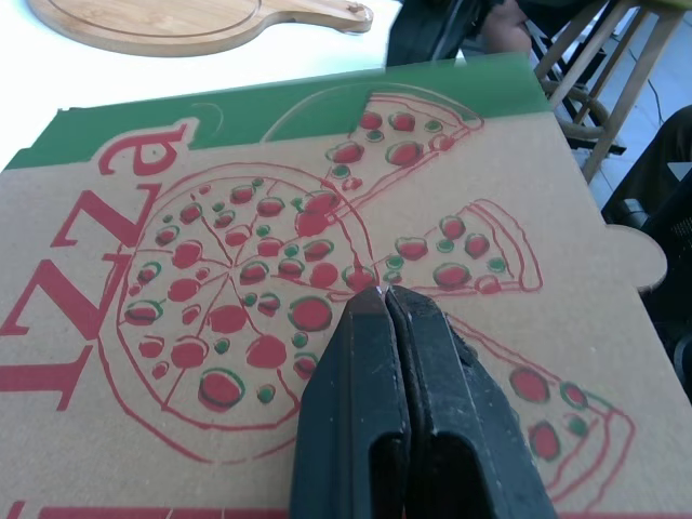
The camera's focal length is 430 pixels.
> If you widened the canvas to add room next to the pizza on the side away from the wooden peel, which edge would you extend, right or left?
right
> If the pizza and the wooden peel were accidentally swapped, on which side of the wooden peel would the pizza then be, left or right?
left
> Would the pizza need a longer hook than the wooden peel to pull it in to the camera?
no
> If you rotated this photo by 180 degrees, would the wooden peel be the higher of the two, compared with the pizza?
no
